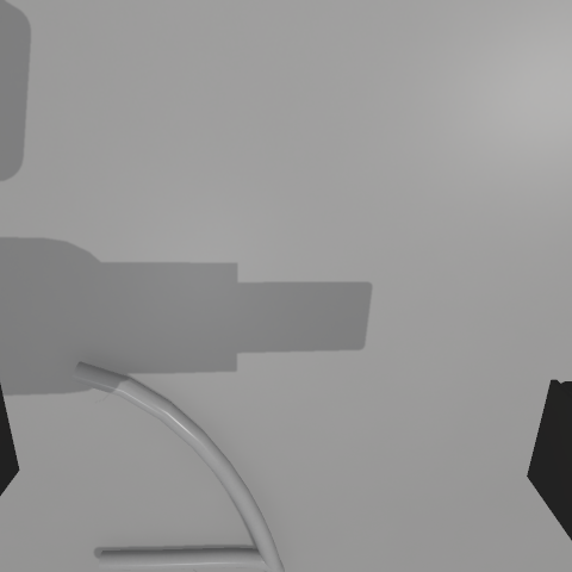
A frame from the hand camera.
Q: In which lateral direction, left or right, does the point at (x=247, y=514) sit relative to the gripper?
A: That's left.
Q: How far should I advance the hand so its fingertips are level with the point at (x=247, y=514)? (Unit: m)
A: Approx. 0.051 meters.
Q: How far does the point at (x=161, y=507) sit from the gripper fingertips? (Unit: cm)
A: It's 10.5 centimeters.
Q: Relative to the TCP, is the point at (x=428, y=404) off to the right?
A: Yes.
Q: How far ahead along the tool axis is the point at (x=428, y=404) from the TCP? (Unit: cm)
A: 5.7 centimeters.
